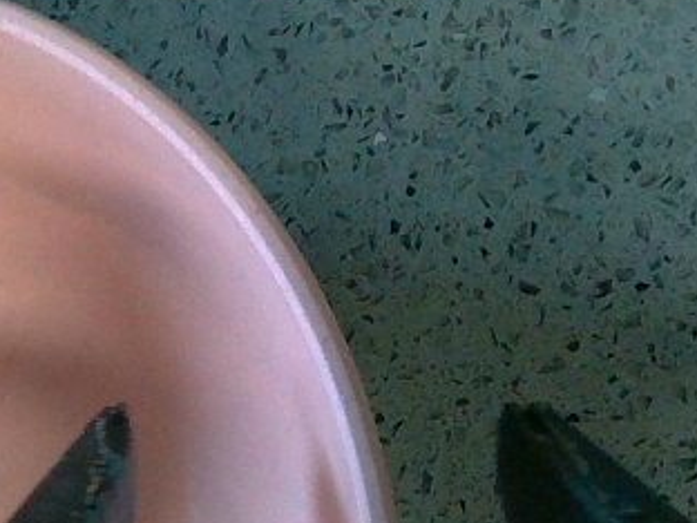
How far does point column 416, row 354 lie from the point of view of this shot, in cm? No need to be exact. Around 14 centimetres.
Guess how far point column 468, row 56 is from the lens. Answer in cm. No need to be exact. Somewhere near 14 centimetres.
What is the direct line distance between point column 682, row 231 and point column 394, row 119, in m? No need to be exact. It comes to 0.05 metres.
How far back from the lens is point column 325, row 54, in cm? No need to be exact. 14 centimetres or so.
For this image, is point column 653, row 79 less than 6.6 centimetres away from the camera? no
